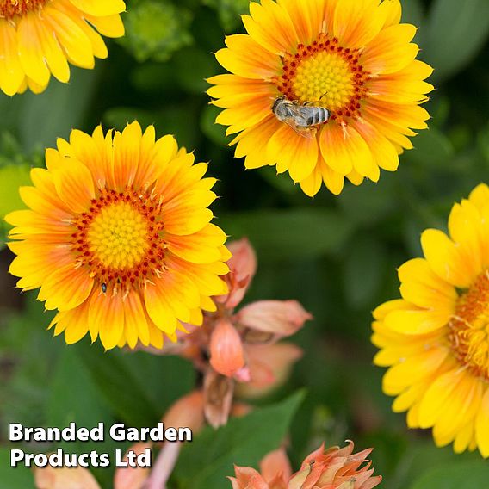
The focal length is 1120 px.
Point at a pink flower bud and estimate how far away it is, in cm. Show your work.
Pixel: (274, 317)
Edge pixels: (236, 316), (312, 318)
Span in pixels = √((312 − 236)² + (318 − 316)²) = 76 px
Actual span ≈ 2.0 cm
Distance = focal length × actual span / span in pixels = 1120 × 2.0 / 76 = 29.5 cm
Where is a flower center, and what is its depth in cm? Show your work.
Pixel: (120, 239)
Edge pixels: (116, 293), (126, 188)
Span in pixels = √((126 − 116)² + (293 − 188)²) = 105 px
Actual span ≈ 2.6 cm
Distance = focal length × actual span / span in pixels = 1120 × 2.6 / 105 = 27.7 cm
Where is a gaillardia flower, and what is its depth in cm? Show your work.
Pixel: (120, 238)
Edge pixels: (71, 134), (172, 339)
Span in pixels = √((172 − 71)² + (339 − 134)²) = 229 px
Actual span ≈ 5.6 cm
Distance = focal length × actual span / span in pixels = 1120 × 5.6 / 229 = 27.4 cm
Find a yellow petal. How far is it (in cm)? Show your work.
Pixel: (32, 49)
Edge pixels: (25, 14), (40, 85)
Span in pixels = √((40 − 25)² + (85 − 14)²) = 73 px
Actual span ≈ 1.9 cm
Distance = focal length × actual span / span in pixels = 1120 × 1.9 / 73 = 29.2 cm
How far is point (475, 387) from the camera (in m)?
0.296
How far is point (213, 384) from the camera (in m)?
0.300
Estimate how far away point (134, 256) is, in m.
0.278
